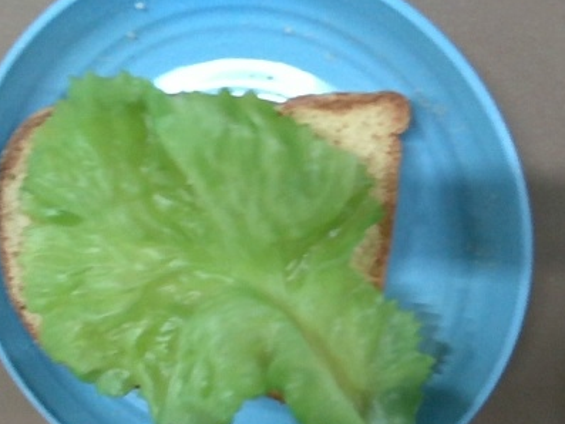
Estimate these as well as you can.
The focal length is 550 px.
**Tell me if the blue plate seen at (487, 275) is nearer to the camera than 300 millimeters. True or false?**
True

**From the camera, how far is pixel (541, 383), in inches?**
8.0

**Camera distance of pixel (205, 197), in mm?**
166

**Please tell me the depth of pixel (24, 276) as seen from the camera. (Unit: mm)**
194

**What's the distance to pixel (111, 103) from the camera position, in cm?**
16.7

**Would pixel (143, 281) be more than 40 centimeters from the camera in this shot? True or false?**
False

